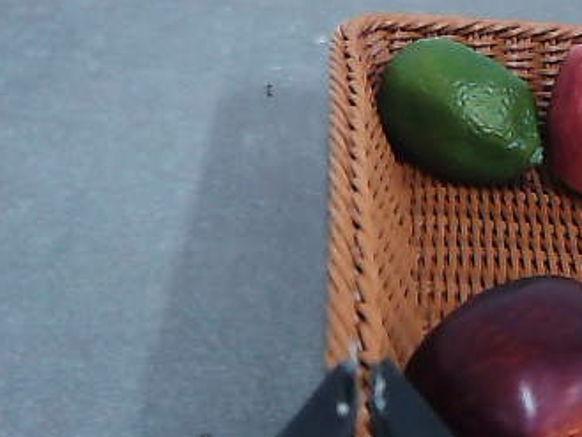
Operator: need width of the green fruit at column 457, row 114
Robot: Probably around 5.7 cm.
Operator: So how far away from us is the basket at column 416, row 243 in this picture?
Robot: It's 33.5 cm away.
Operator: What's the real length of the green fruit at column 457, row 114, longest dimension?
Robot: I'd guess 8.0 cm.
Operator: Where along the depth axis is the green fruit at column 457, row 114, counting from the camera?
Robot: Close to 34.6 cm.
